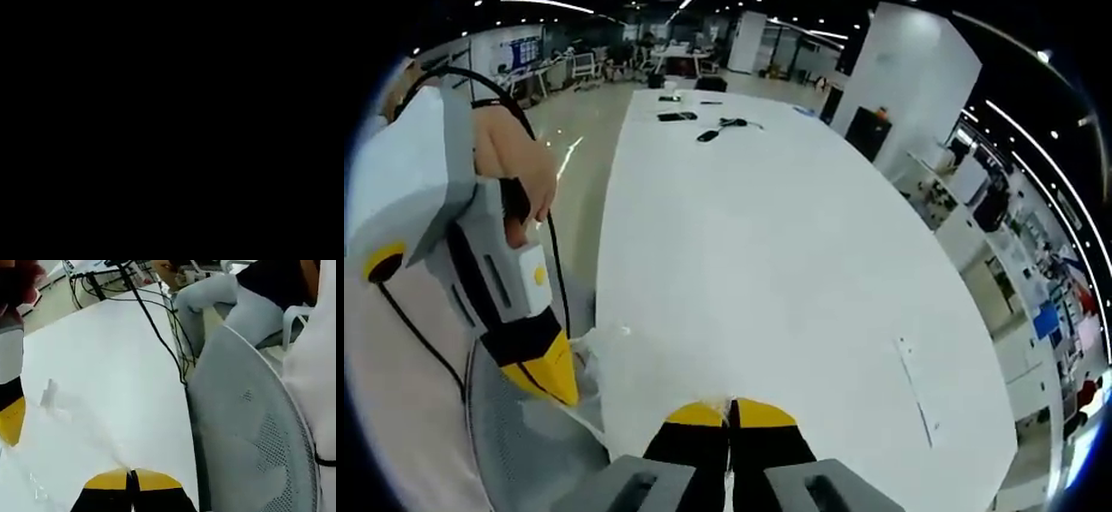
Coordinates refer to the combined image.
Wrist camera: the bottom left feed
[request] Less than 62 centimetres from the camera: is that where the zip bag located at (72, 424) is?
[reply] Yep
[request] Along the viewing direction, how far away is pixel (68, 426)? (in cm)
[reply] 40.2 centimetres
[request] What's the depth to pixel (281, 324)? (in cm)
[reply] 70.0 centimetres
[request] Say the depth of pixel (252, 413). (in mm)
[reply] 241 millimetres
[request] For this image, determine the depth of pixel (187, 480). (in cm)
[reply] 29.5 centimetres
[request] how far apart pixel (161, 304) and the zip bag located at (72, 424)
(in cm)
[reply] 45.6 centimetres
